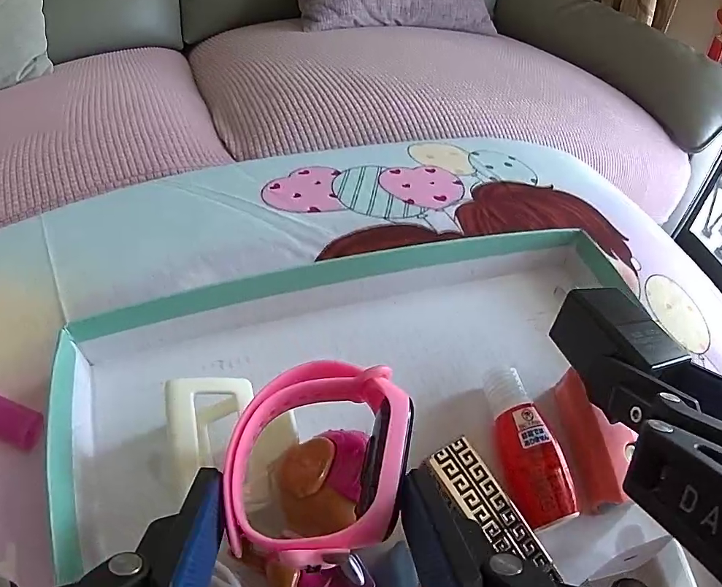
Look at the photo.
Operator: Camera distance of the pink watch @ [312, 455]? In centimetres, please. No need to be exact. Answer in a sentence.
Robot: From where the picture was taken, the pink watch @ [312, 455] is about 13 centimetres away.
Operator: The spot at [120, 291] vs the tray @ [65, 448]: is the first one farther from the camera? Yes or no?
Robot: Yes
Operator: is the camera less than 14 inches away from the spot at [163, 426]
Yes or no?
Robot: Yes
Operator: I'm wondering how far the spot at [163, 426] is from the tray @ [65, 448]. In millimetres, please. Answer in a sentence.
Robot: The segment joining the tray @ [65, 448] and the spot at [163, 426] has a length of 45 millimetres.
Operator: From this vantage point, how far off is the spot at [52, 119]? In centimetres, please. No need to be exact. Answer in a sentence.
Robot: The z-distance from the camera to the spot at [52, 119] is 40 centimetres.
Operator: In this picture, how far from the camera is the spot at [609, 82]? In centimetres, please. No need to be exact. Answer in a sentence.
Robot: The z-distance from the camera to the spot at [609, 82] is 72 centimetres.
